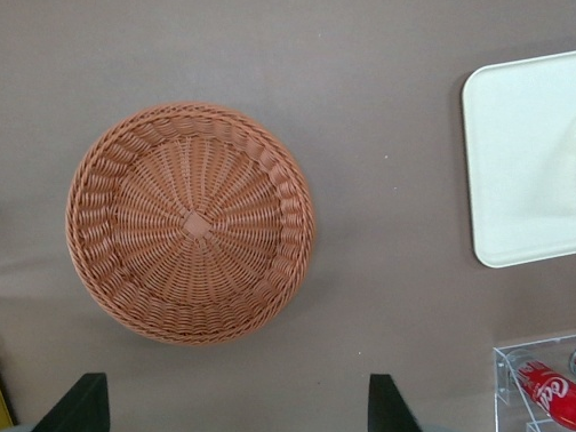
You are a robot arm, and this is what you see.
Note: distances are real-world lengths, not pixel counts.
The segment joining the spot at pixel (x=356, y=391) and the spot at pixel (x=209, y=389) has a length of 211 mm.
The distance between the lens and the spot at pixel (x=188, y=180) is 554 mm.
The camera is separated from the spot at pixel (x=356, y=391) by 633 mm.
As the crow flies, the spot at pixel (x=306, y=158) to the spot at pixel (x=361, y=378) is 324 mm.
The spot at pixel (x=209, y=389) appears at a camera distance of 614 mm.
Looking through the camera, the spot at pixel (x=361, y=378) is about 630 mm away.
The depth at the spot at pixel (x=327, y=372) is 624 mm.
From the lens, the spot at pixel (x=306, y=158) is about 575 mm away.
